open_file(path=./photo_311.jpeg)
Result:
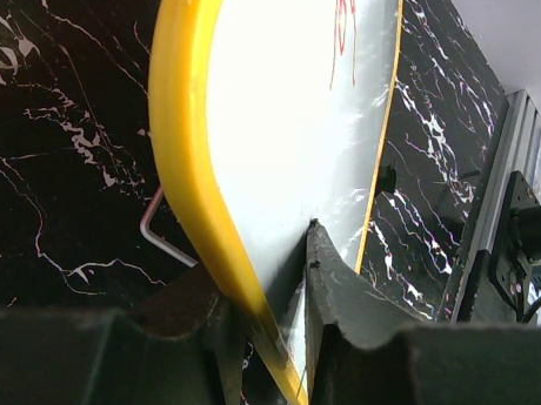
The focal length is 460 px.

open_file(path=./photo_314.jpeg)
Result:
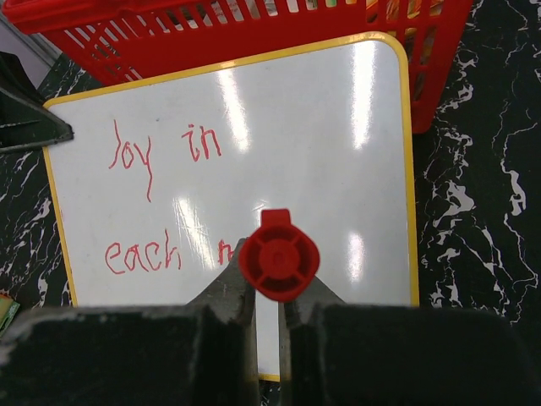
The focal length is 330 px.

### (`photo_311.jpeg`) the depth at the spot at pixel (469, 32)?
65.0 cm

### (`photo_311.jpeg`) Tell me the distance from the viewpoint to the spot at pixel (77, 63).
25.3 cm

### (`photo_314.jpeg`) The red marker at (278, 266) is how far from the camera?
6.6 cm

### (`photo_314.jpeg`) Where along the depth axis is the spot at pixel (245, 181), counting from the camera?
28.0 cm

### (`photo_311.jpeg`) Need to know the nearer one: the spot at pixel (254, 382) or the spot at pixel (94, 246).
the spot at pixel (94, 246)

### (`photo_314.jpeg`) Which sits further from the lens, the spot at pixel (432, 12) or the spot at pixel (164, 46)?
the spot at pixel (164, 46)

